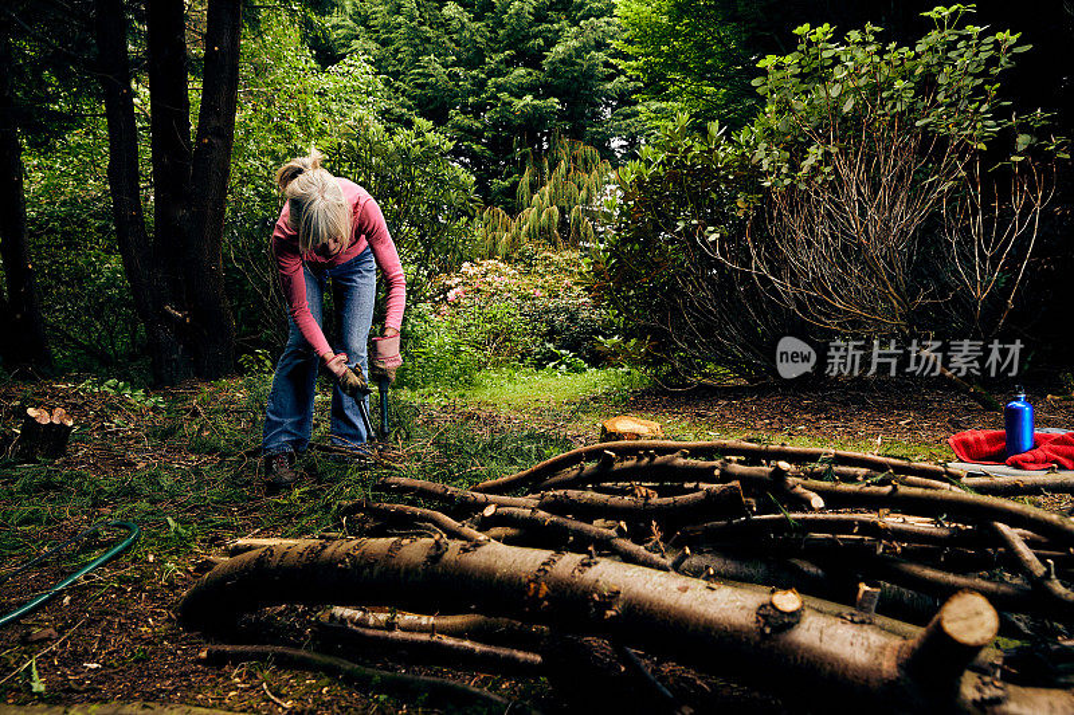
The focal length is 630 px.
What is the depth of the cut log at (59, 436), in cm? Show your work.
Edges: (63, 409), (49, 458)
Real size ≈ 31.0 cm
Size in pixels = √((63 - 49)² + (458 - 409)²) = 51 px
Depth = focal length × real size / size in pixels = 630 × 31.0 / 51 = 382.9 cm
